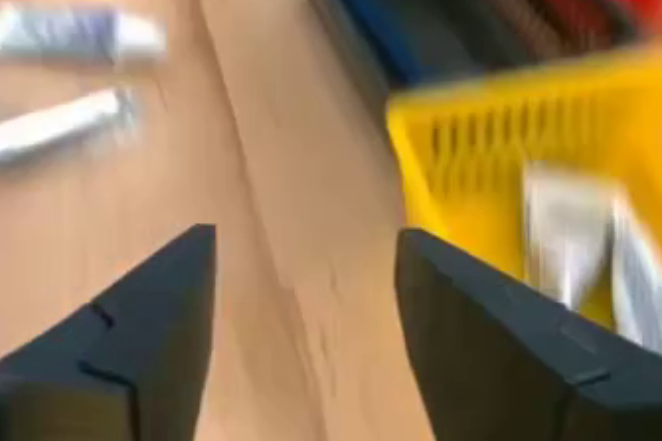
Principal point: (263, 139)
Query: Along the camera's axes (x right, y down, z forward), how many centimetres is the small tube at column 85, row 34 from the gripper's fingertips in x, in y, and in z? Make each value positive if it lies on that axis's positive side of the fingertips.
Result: [-9.8, -7.2, 21.6]
